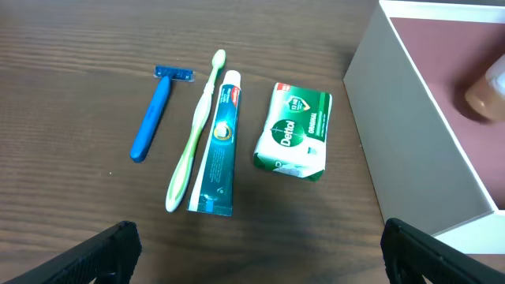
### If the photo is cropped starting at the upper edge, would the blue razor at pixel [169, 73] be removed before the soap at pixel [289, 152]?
yes

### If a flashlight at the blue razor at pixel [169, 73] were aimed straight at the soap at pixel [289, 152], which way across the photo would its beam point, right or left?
right

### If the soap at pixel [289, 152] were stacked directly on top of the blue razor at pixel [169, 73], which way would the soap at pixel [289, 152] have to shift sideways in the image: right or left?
left

